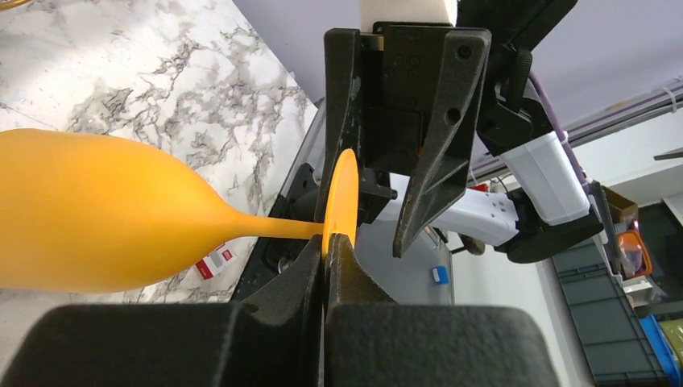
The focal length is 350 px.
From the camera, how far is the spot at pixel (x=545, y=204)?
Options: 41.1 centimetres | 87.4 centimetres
41.1 centimetres
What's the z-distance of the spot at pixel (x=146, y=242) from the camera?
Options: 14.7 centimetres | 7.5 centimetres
14.7 centimetres
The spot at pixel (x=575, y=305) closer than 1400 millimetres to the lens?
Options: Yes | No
No
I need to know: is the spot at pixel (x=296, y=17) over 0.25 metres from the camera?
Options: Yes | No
Yes
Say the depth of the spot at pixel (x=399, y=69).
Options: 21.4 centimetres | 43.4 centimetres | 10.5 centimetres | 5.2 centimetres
21.4 centimetres
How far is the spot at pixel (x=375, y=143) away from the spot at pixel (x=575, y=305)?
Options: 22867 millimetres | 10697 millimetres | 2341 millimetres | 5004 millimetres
2341 millimetres
